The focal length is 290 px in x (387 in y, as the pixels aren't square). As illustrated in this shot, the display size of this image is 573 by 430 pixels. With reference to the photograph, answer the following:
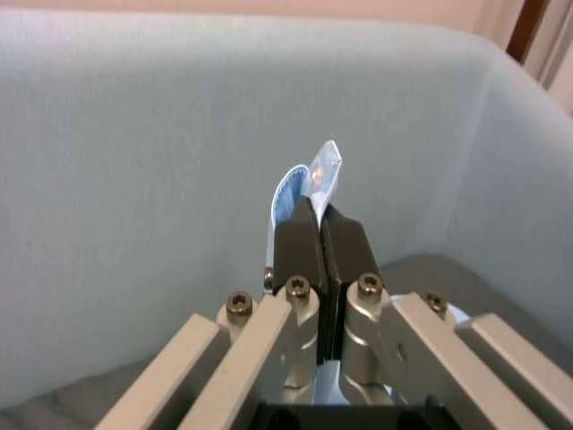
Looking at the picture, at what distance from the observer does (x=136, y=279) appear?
0.419 meters

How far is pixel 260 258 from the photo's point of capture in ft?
1.658

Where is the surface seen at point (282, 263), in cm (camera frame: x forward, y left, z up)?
(10.1, 0.0, -1.2)

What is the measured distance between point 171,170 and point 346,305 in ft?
1.154

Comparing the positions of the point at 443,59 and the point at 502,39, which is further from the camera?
the point at 502,39

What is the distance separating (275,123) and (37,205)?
1.010 feet

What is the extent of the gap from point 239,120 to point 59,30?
0.705ft

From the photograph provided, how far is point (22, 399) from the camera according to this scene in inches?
15.87

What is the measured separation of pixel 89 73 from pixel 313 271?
347mm

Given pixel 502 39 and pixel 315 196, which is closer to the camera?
pixel 315 196

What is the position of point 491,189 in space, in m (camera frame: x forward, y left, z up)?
(0.608, -0.440, 0.043)

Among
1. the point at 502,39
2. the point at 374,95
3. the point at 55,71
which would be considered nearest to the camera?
the point at 55,71

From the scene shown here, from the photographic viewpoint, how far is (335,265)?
0.100m

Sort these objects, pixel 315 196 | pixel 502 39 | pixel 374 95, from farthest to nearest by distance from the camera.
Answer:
pixel 502 39 → pixel 374 95 → pixel 315 196

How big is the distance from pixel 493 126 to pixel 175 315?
0.670 metres

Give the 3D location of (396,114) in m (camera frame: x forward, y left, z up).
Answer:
(0.535, -0.208, 0.142)

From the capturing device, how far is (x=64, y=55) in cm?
31.5

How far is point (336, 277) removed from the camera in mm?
96

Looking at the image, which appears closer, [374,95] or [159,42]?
[159,42]

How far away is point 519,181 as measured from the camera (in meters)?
0.563

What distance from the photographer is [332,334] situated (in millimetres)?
98

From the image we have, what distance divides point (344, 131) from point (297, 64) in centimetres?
12.3

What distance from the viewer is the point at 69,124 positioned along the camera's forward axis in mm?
327
